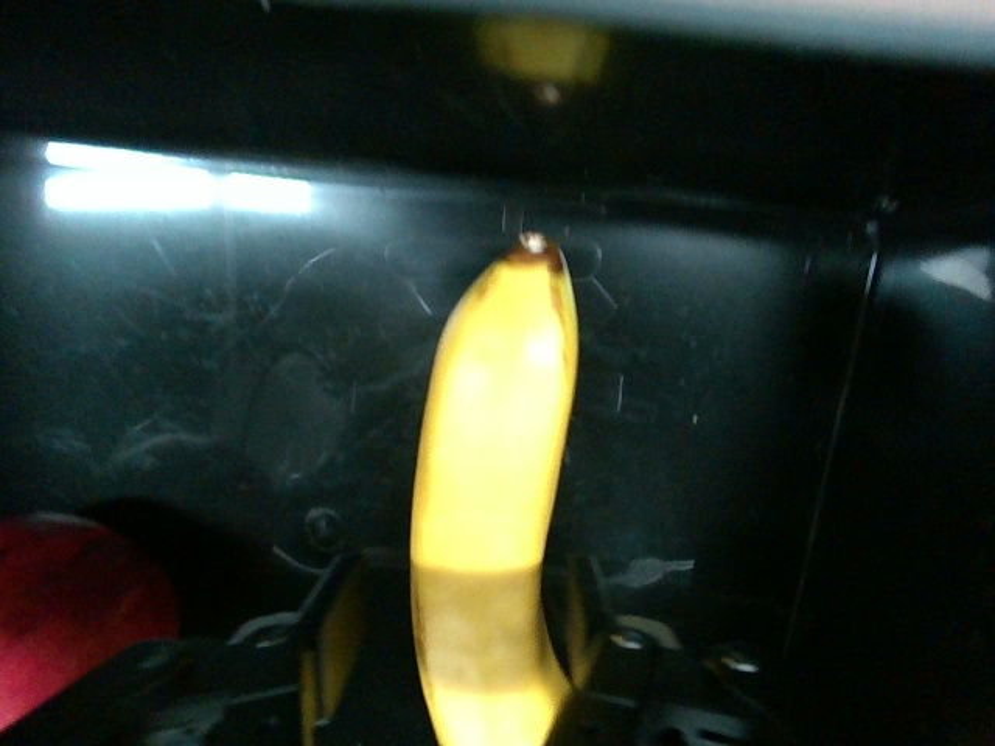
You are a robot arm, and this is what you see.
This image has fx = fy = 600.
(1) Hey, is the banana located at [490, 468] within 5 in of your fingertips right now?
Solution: yep
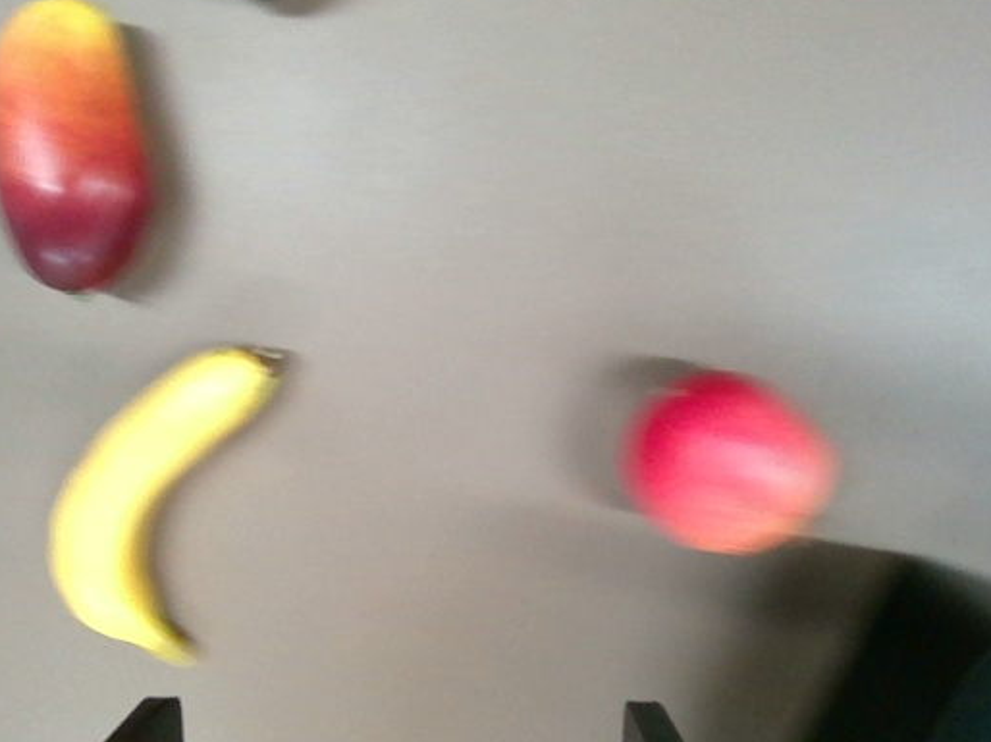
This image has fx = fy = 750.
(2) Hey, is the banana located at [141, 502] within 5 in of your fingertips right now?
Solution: nope
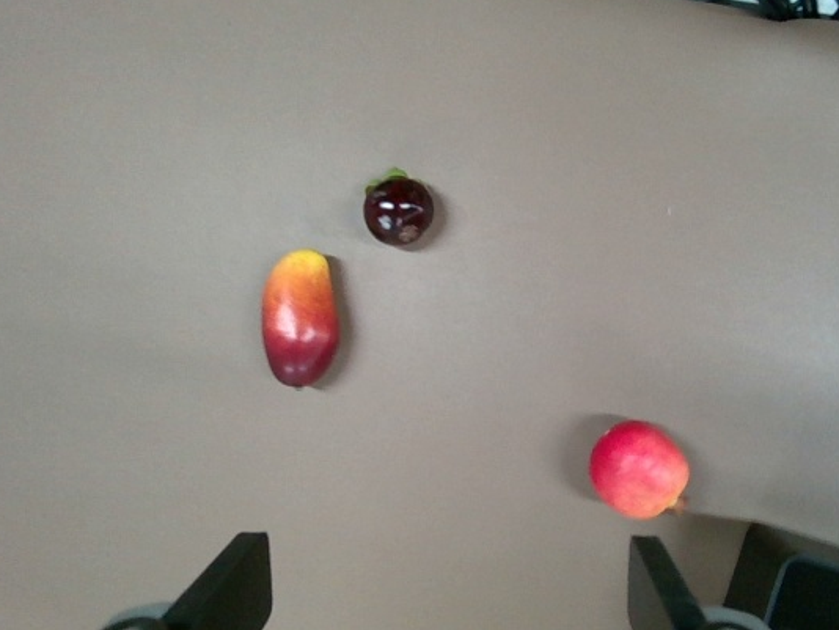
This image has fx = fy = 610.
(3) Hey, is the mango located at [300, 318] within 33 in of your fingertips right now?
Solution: yep
